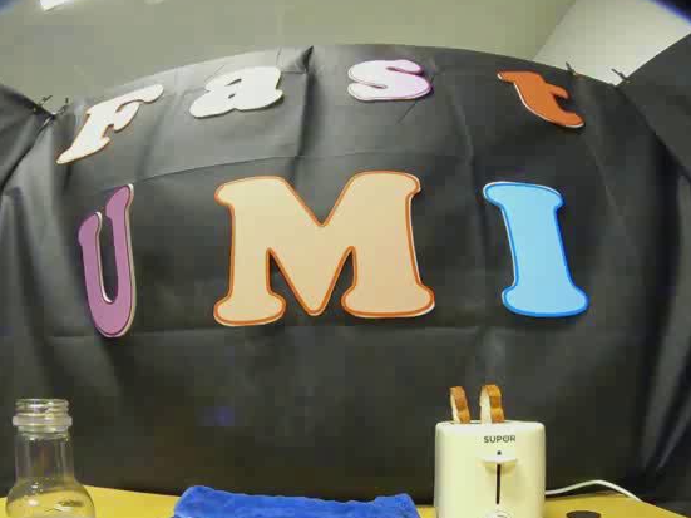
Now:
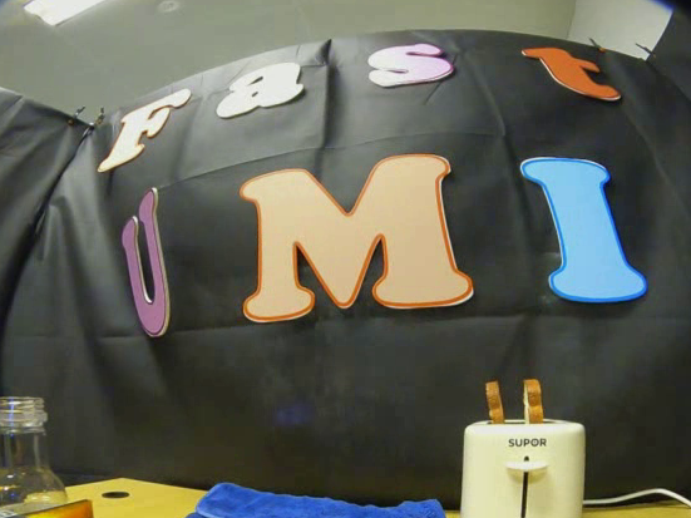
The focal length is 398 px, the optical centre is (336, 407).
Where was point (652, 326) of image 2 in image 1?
[592, 338]
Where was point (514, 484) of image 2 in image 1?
[489, 475]
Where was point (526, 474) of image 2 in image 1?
[499, 466]
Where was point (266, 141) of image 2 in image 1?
[240, 145]
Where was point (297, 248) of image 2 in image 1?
[270, 255]
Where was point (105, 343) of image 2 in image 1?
[57, 342]
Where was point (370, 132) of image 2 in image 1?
[346, 145]
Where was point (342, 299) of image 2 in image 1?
[313, 306]
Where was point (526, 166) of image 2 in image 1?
[488, 189]
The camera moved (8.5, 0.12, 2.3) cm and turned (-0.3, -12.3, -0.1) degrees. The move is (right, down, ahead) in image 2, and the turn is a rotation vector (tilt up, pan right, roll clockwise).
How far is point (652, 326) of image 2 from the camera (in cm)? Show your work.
In image 1: (592, 338)
Lens distortion: too large to triangulate
Depth by eye ≈ 45.5 cm
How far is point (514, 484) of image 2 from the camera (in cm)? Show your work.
In image 1: (489, 475)
Lens distortion: too large to triangulate
Depth by eye ≈ 34.6 cm
